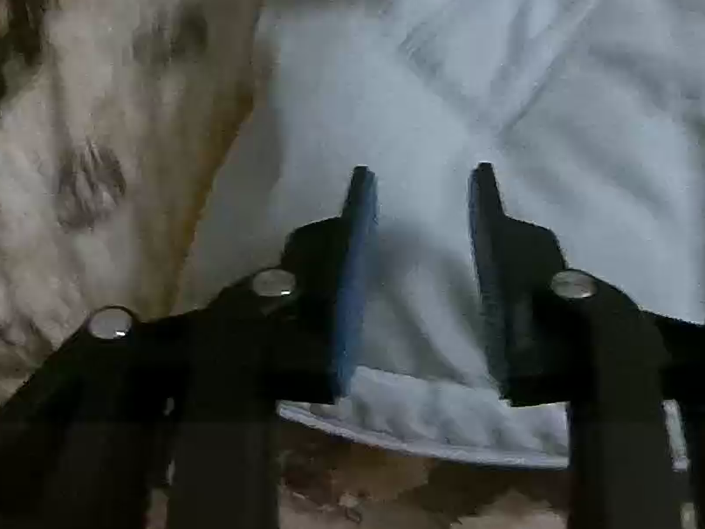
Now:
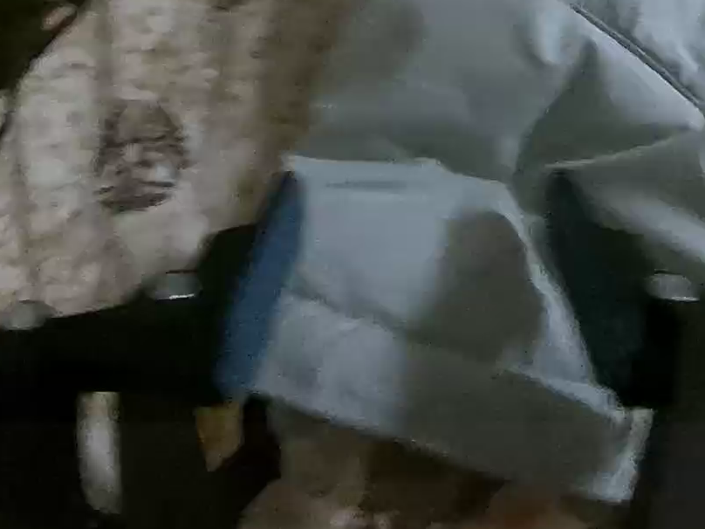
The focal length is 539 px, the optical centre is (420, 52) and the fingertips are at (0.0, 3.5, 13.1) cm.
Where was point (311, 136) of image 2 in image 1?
[220, 173]
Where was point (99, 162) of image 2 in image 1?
[57, 194]
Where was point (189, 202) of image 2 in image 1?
[130, 223]
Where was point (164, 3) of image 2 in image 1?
[104, 63]
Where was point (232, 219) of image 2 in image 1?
[164, 233]
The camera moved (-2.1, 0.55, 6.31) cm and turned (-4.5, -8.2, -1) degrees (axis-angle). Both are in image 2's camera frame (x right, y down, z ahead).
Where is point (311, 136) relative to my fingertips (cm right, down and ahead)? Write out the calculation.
Same point in image 1: (220, 173)
Lens distortion: too large to triangulate
Depth ≈ 14.8 cm
Right of the camera = (x - centre x) · depth / focal length = (311 - 420) · 14.8 / 539 = -3.0 cm
Down from the camera = (y - centre y) · depth / focal length = (136 - 52) · 14.8 / 539 = 2.3 cm
From the fingertips = (right, down, depth) - fingertips = (-3.0, 2.3, 14.8) - (0.0, 3.5, 13.1) = (-3.0, -1.2, 1.7) cm
Would the fingertips close on that exact spot? no
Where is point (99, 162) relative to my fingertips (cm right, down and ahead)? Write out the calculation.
Same point in image 1: (57, 194)
Lens distortion: too large to triangulate
Depth ≈ 18.6 cm
Right of the camera ≈ -13.0 cm
Down from the camera ≈ 4.5 cm
From the fingertips = (right, down, depth) - fingertips = (-13.0, 4.5, 18.6) - (0.0, 3.5, 13.1) = (-13.0, 1.0, 5.5) cm
Would the fingertips close on that exact spot? no
